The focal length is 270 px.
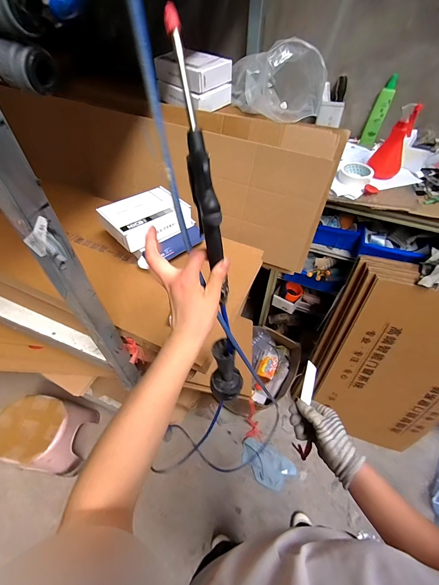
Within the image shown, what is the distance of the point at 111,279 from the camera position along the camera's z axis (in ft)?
2.367

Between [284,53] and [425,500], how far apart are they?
1.755 metres

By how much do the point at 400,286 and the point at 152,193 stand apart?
79.9cm

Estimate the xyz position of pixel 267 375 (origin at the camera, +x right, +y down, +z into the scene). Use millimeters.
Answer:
(235, 412, 1350)

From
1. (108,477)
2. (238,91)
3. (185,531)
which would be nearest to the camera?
(108,477)

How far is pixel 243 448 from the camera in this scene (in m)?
1.321

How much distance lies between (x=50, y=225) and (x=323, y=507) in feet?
4.860

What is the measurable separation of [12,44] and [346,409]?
1.432m

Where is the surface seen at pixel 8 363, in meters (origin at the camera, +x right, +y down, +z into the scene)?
(-0.709, 0.239, 0.917)

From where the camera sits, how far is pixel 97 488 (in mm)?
270

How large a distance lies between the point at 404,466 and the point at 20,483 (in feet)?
5.740

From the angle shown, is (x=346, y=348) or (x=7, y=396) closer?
(x=346, y=348)

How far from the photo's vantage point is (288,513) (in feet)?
3.864

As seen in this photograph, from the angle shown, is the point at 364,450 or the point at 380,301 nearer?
the point at 380,301

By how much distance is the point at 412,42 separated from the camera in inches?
32.85

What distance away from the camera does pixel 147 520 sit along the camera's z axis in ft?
3.792

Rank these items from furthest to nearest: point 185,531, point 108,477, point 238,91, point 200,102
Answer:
point 185,531
point 238,91
point 200,102
point 108,477

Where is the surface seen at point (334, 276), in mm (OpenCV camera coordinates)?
(442, -63, 1052)

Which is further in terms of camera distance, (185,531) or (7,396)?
(7,396)

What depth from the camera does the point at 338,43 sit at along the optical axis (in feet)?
2.883

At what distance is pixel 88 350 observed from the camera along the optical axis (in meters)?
0.714

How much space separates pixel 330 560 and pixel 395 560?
0.060m

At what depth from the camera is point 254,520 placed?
3.842ft
